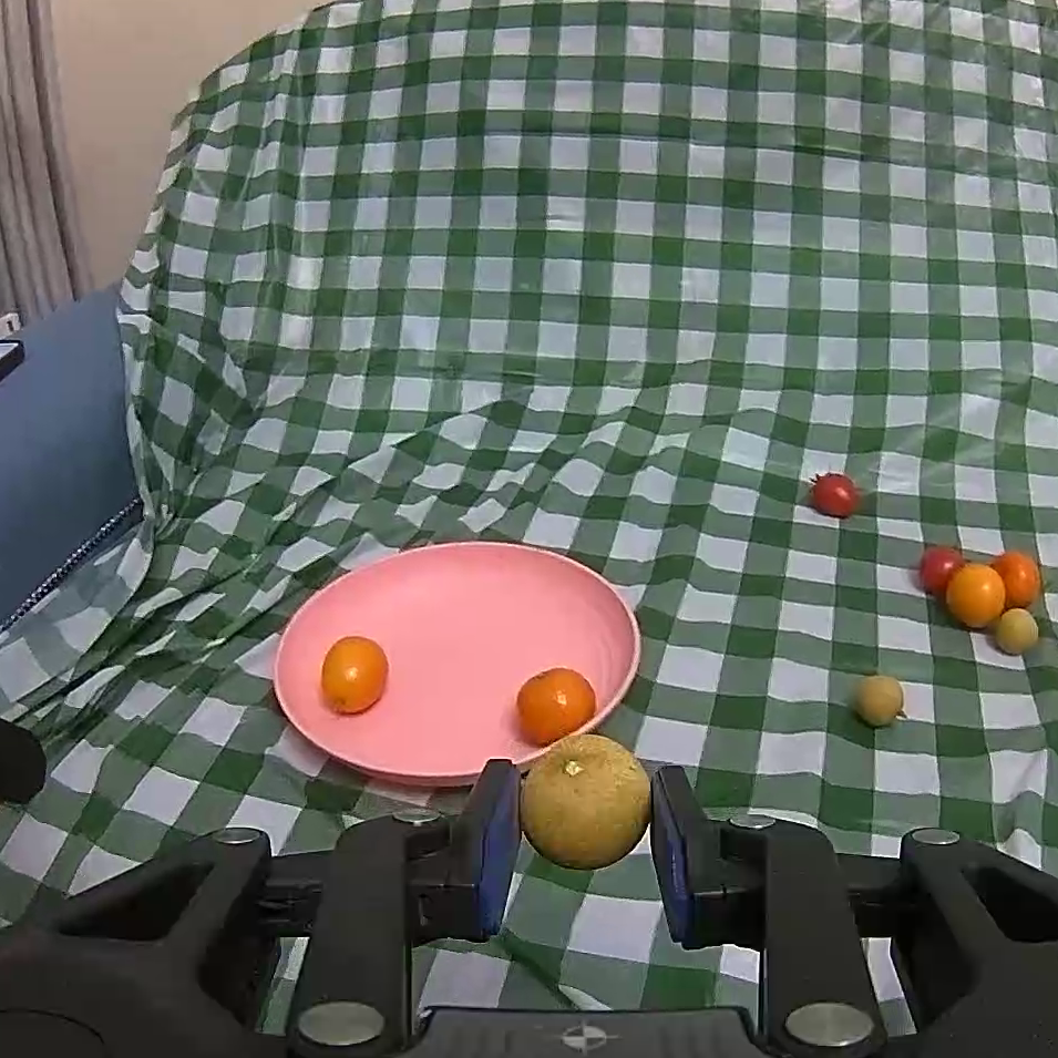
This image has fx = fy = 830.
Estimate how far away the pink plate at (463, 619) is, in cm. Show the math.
Actual size ≈ 19.7 cm
Opposite edges: (289, 721), (622, 598)
Size in the image = sqrt((622 - 289)^2 + (721 - 598)^2) = 355 px
Depth = focal length * actual size / size in the image = 830 * 19.7 / 355 = 46.1 cm
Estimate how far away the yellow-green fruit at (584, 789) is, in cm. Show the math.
Actual size ≈ 2.3 cm
Opposite edges: (584, 735), (584, 869)
Size in the image = 869 - 735 = 134 px
Depth = focal length * actual size / size in the image = 830 * 2.3 / 134 = 14.2 cm
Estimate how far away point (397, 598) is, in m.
0.499
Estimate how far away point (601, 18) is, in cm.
63.4
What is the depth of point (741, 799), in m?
0.373
